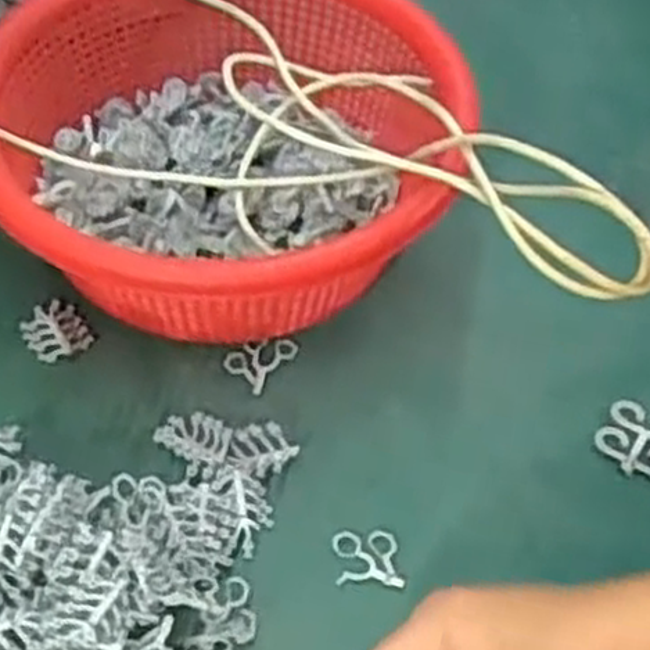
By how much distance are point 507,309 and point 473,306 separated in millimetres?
17

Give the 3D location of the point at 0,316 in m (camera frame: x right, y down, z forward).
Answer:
(-0.157, -0.004, 0.523)

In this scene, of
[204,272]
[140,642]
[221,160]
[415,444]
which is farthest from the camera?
[221,160]

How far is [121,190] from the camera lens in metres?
0.51

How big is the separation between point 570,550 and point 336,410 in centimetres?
12.1

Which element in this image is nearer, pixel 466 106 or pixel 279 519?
pixel 279 519

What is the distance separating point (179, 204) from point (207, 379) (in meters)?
0.08

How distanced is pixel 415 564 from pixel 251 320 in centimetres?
12.9

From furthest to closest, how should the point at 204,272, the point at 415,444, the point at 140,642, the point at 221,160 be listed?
1. the point at 221,160
2. the point at 415,444
3. the point at 204,272
4. the point at 140,642

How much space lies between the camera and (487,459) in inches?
18.78

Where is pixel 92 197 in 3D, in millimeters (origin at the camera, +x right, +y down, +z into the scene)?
(-109, -59, 512)

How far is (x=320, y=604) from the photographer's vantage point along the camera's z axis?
1.414 ft

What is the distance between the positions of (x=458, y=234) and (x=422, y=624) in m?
0.23

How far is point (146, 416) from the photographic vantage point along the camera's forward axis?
1.606ft

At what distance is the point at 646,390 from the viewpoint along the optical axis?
503 mm

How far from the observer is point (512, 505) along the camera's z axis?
1.515 ft

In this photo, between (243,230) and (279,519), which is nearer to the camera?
(279,519)

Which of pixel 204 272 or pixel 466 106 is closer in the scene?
pixel 204 272

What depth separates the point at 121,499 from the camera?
0.43 m

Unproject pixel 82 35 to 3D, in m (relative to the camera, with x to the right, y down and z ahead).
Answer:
(-0.123, -0.146, 0.564)

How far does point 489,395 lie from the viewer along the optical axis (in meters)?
0.50

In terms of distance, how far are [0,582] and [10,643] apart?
1.23 inches

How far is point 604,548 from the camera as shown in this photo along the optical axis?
1.478ft
